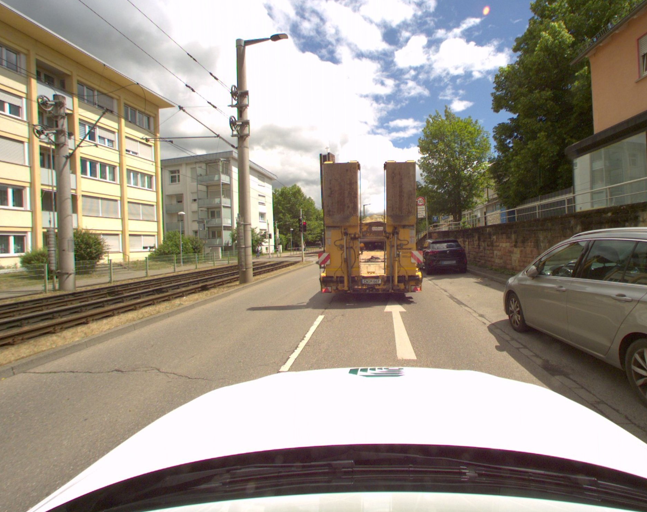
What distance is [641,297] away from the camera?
8.45ft

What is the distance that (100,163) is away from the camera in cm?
2734

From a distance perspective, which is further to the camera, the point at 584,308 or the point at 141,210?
the point at 141,210

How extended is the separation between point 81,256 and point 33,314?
11.1 meters

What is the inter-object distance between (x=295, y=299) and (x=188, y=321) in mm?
2857

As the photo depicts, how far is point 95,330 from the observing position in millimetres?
6939

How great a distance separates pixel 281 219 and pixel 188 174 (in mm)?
19026

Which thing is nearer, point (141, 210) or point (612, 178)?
point (612, 178)

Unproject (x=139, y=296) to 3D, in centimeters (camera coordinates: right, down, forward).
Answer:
(-611, 131, 1258)

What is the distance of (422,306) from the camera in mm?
7637

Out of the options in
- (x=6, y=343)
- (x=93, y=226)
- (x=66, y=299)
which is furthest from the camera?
(x=93, y=226)

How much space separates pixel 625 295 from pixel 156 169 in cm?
3520

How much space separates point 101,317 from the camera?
908 cm

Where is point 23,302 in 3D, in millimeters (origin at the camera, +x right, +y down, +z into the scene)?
(-9356, 1411, 12317)

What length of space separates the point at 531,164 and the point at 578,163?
7.51 feet

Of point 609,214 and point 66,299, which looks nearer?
point 609,214

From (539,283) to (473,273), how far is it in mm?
9586

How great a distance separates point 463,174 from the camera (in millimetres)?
21628

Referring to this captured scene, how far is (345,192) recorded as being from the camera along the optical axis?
26.7 feet

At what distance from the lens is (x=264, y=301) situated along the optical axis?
30.3 ft

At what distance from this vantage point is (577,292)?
3439 mm

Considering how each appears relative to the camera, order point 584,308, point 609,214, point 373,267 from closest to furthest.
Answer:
point 584,308 → point 609,214 → point 373,267

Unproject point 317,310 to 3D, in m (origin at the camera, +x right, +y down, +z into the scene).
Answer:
(-0.07, 1.21, 7.76)
